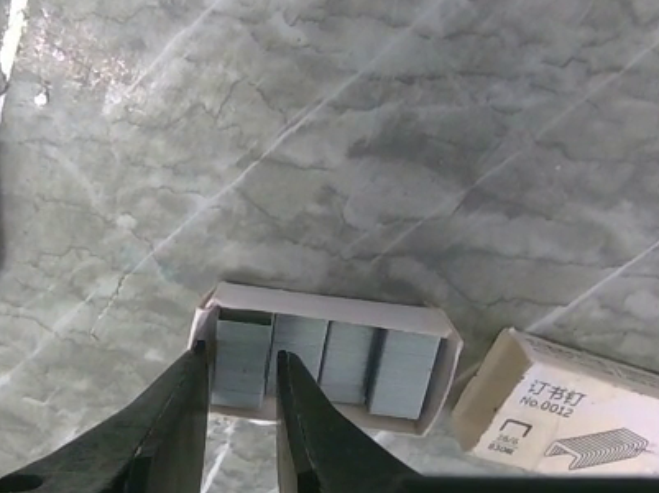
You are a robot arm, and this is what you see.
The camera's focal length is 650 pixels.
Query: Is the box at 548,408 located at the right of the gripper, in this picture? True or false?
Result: true
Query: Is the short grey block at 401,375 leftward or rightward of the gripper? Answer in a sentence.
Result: With the gripper as reference, the short grey block at 401,375 sits to the right.
